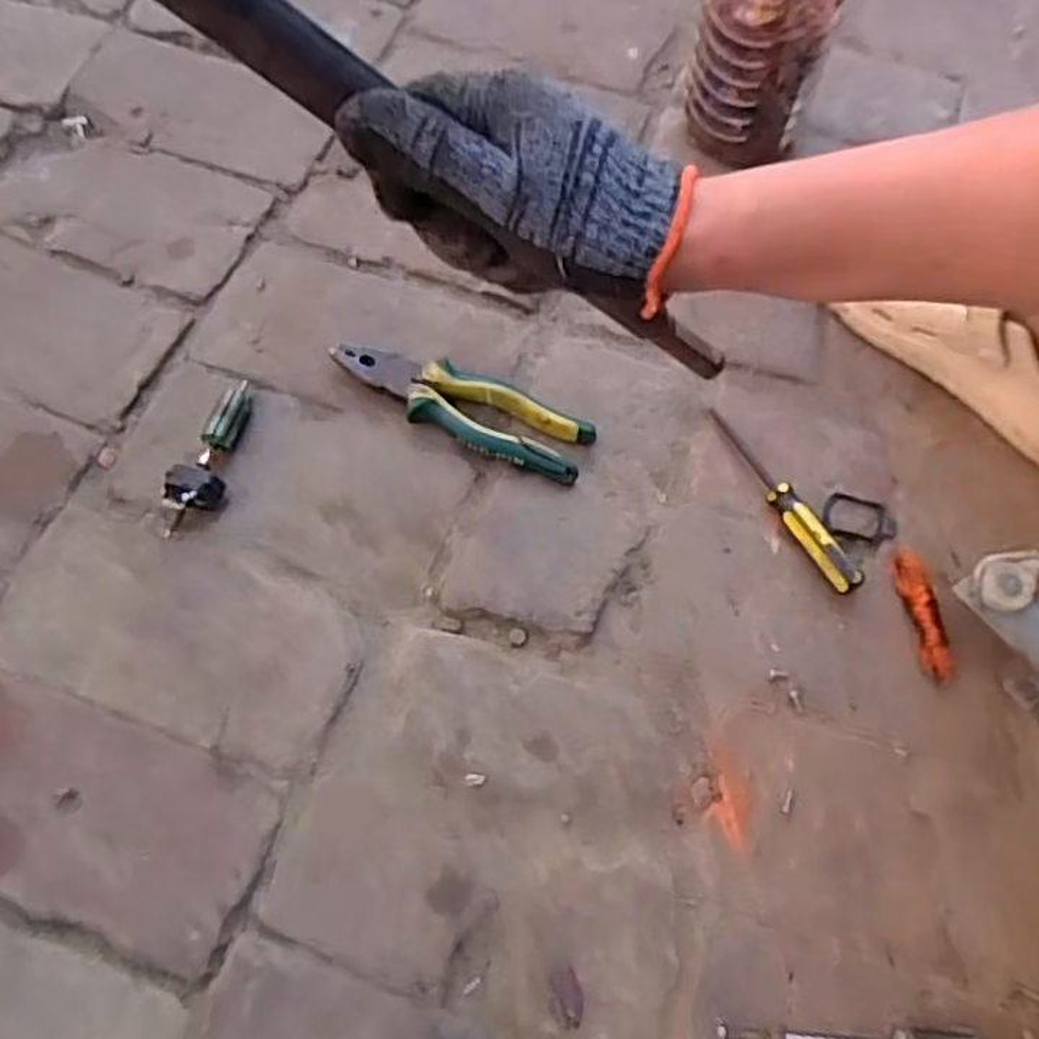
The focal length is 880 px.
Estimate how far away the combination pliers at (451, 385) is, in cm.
62.0
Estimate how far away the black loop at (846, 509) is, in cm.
59.7
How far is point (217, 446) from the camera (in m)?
0.587
